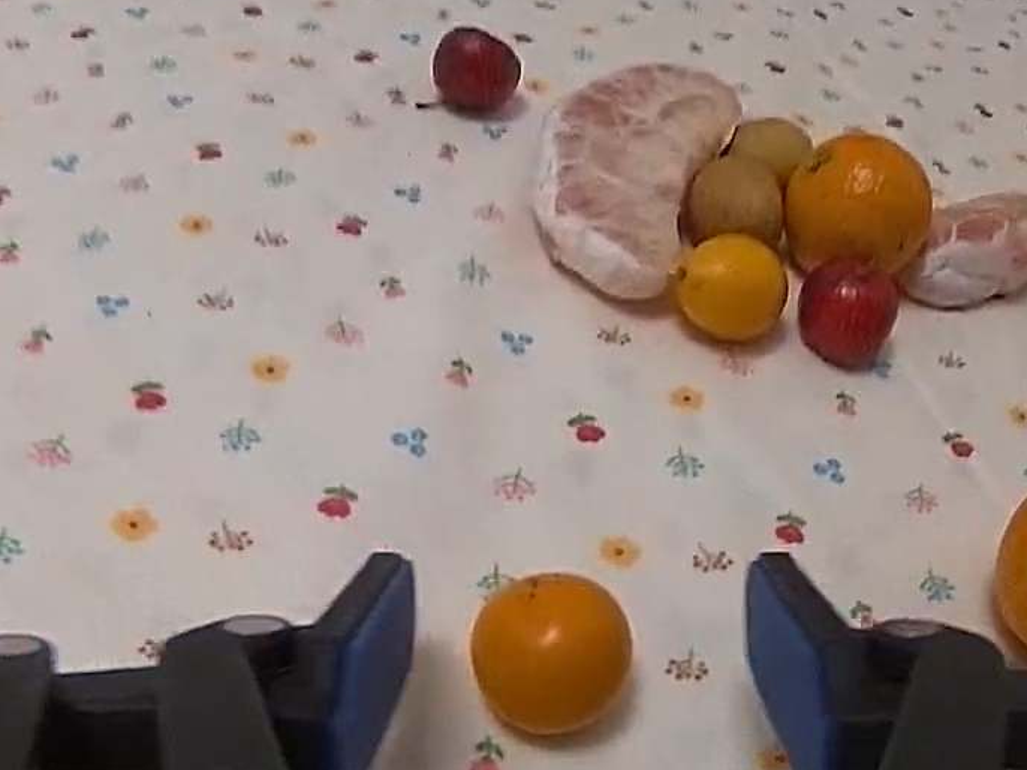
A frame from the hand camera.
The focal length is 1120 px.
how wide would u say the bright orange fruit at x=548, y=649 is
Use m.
0.025 metres
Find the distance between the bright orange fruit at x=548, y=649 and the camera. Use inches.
6.4 inches
